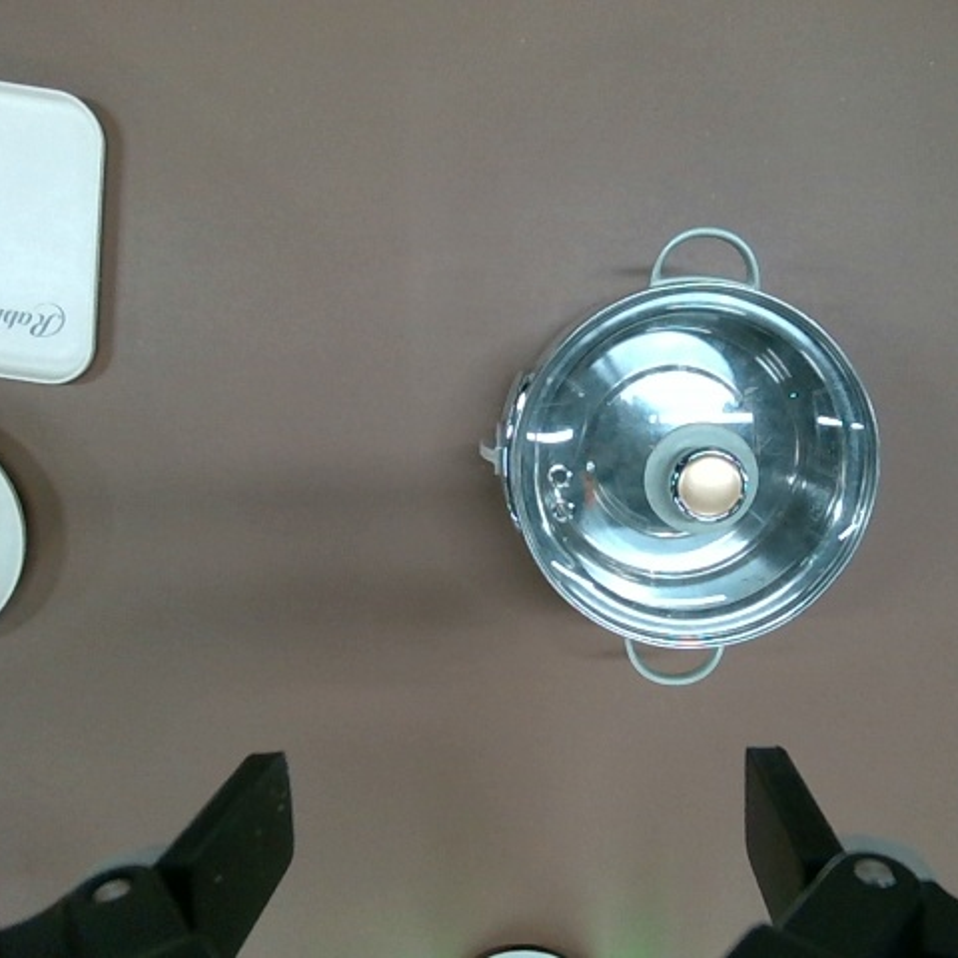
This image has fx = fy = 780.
Input: What is the forward (approach-axis) distance from the jaw tips to the pot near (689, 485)?
[1] 29.6cm
[2] 20.4cm
Output: 1
Input: Need to know: does aligning with the pot require a leftward move of the jaws?
[1] Yes
[2] No
Output: 2
Input: In the wrist camera's image, what's the vertical gap between the pot and the gripper's pointing direction?
[1] 2.3cm up
[2] 2.3cm down
Output: 1
